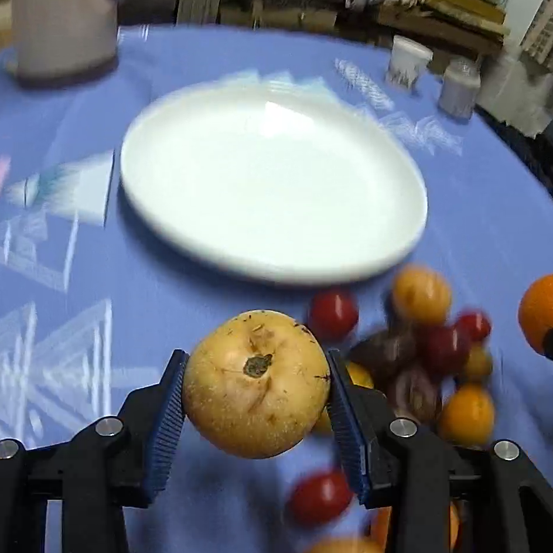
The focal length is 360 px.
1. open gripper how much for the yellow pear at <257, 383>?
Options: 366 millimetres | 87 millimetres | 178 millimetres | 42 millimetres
42 millimetres
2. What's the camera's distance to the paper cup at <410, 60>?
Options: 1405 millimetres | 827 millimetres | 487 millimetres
487 millimetres
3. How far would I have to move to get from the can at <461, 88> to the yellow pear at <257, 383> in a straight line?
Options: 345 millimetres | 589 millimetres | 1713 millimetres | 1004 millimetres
589 millimetres
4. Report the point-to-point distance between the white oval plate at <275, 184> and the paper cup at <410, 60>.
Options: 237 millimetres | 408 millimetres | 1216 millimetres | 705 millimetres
408 millimetres
